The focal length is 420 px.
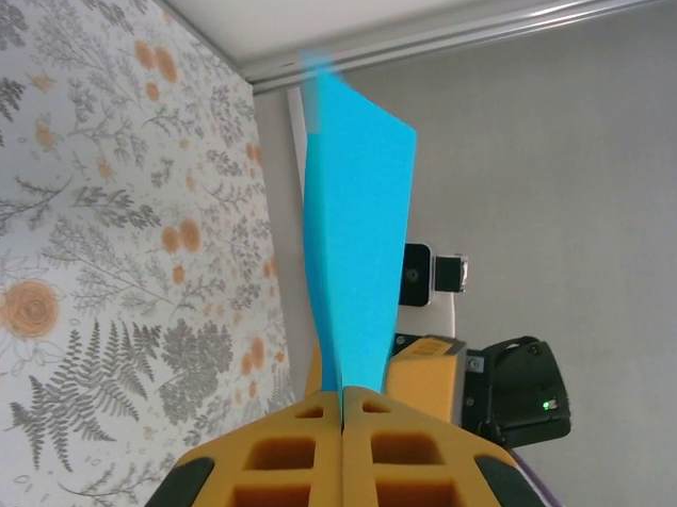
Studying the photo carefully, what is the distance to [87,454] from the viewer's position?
0.312 m

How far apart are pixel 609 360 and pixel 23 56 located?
869 mm

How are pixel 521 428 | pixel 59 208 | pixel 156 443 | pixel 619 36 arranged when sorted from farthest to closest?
pixel 619 36 → pixel 156 443 → pixel 59 208 → pixel 521 428

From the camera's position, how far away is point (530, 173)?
0.725 m

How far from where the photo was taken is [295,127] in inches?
31.21

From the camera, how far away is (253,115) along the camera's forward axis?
73.3 cm

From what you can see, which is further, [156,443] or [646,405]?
[646,405]

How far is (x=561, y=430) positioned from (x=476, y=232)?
49.0 centimetres

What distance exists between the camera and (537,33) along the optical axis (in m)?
0.704

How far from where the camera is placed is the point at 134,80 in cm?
42.7

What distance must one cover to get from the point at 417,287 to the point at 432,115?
56.9cm

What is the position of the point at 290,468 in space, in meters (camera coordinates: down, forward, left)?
(0.037, 0.072, 0.008)

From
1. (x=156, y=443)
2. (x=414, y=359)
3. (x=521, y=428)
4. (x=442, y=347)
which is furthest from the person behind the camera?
(x=156, y=443)

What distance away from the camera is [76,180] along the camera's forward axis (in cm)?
33.7

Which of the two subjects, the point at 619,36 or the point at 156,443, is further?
the point at 619,36

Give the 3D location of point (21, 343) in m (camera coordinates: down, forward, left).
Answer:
(0.060, 0.274, 0.211)

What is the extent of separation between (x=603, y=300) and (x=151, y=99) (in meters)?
0.744

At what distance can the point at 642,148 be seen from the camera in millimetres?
691

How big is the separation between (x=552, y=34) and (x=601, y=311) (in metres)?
0.479

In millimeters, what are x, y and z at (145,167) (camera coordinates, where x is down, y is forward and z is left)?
(-88, 425, 197)

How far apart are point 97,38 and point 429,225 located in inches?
22.16

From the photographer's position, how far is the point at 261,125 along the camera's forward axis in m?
0.800

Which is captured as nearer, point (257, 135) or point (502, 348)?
point (502, 348)
